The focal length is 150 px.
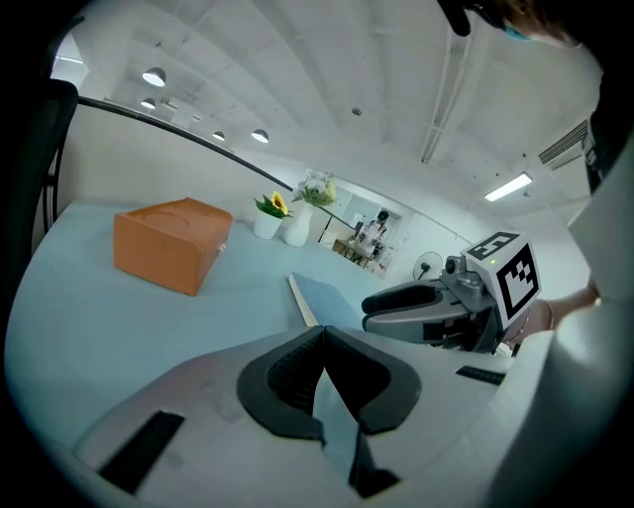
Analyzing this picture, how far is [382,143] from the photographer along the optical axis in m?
3.281

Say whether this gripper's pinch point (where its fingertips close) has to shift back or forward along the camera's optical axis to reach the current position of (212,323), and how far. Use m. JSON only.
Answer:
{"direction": "forward", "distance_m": 0.044}

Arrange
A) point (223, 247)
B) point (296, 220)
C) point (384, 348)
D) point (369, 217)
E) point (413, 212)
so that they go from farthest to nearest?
point (369, 217) > point (413, 212) > point (296, 220) > point (223, 247) > point (384, 348)

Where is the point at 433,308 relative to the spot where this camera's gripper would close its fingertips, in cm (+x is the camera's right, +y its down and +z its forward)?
(10.2, -0.1, 1.1)

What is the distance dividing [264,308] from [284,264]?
0.700ft

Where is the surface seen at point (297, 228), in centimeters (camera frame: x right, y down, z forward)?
(-9.5, -10.9, 63.4)

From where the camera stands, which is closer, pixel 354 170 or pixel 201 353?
pixel 201 353

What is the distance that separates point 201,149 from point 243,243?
1.152 feet

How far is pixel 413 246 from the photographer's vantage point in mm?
3290

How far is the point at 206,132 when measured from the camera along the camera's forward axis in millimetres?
3284

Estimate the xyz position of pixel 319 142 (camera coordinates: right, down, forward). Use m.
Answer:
(-0.012, -3.315, 3.848)

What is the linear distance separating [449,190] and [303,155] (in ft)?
13.470

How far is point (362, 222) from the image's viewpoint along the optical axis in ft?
12.799

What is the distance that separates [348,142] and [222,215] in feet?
14.963

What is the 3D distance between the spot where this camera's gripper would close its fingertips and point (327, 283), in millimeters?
345

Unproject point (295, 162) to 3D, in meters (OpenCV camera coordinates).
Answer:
(-0.746, -2.836, 4.177)

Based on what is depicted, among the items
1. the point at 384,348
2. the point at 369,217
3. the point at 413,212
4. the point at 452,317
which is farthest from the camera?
the point at 369,217

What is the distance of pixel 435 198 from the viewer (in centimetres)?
295.5

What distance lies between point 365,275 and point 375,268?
3128 mm

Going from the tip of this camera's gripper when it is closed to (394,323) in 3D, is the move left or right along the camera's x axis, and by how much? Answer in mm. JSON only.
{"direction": "right", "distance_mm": 62}

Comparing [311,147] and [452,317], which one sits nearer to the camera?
[452,317]

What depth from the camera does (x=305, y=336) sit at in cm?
8.8

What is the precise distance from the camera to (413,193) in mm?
3146

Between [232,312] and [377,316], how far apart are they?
19.2 cm

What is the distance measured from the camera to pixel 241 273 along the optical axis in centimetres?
28.7

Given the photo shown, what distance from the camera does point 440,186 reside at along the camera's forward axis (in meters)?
2.877

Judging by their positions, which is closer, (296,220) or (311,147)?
(296,220)
